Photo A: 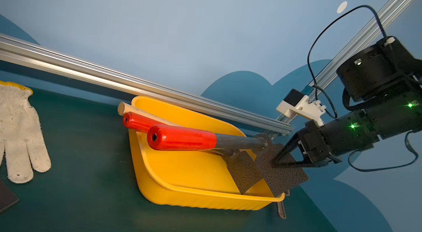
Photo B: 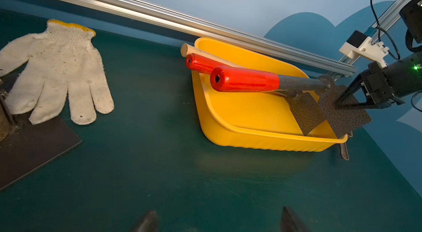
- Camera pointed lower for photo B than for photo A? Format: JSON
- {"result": "yes"}
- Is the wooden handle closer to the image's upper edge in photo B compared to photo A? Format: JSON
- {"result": "yes"}
